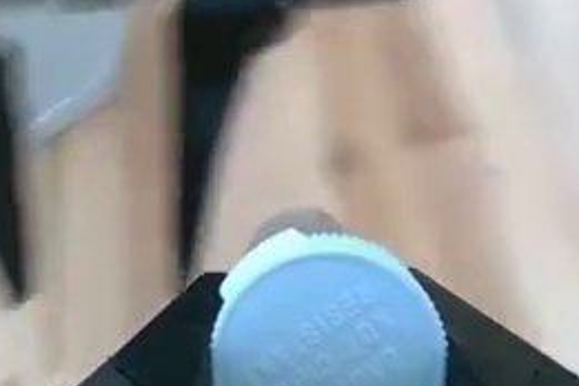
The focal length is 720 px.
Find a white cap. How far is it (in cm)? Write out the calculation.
Position in the image: (327, 333)
Opposite edges: (211, 348), (445, 365)
Size in the image = √((445 - 211)² + (365 - 348)²) = 235 px
Real size ≈ 2.7 cm
Distance from the camera = focal length · real size / size in the image = 720 · 2.7 / 235 = 8.3 cm
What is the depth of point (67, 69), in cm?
46.6
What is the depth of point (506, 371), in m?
0.07
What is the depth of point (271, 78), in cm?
45.9
